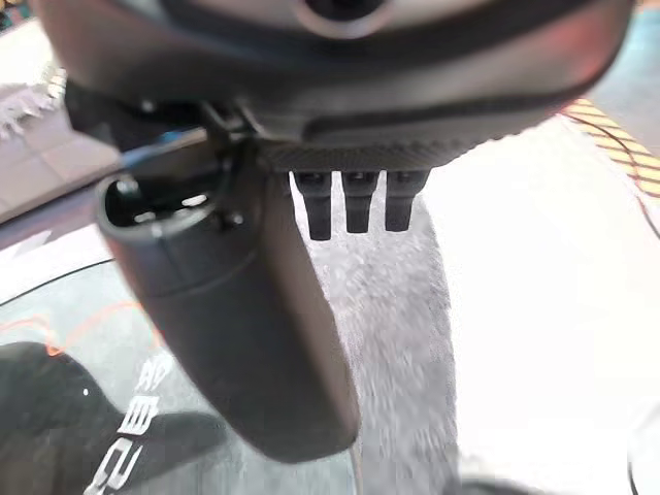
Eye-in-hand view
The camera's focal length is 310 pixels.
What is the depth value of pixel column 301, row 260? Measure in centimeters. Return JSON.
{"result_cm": 6.7}
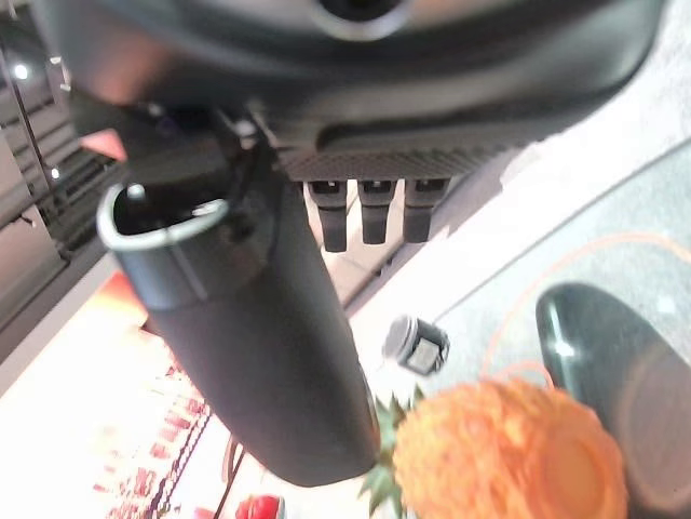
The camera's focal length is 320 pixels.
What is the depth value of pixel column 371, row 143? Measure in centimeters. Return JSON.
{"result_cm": 5.1}
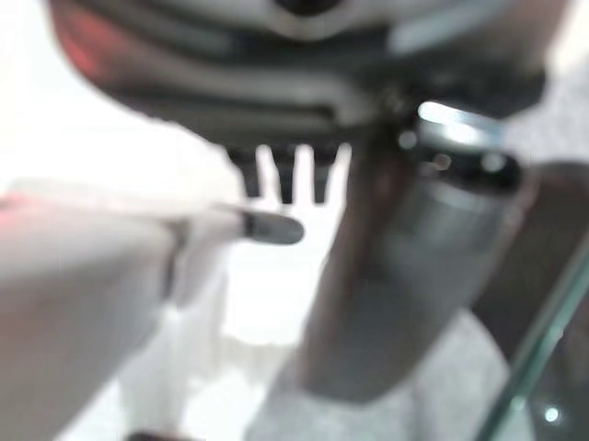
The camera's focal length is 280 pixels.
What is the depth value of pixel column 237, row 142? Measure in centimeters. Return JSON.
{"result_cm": 7.1}
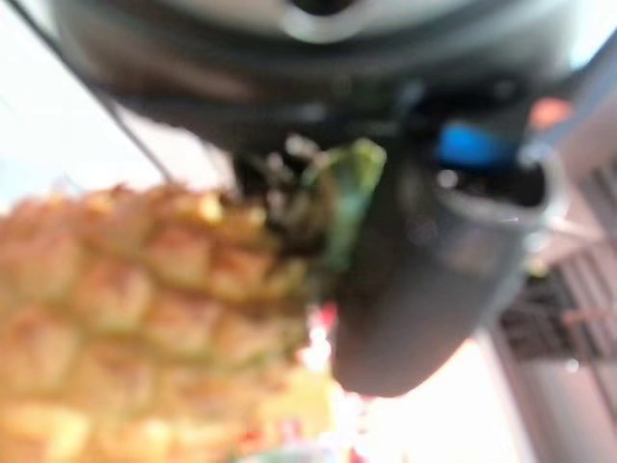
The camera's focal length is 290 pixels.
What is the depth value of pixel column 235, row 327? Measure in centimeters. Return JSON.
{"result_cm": 6.9}
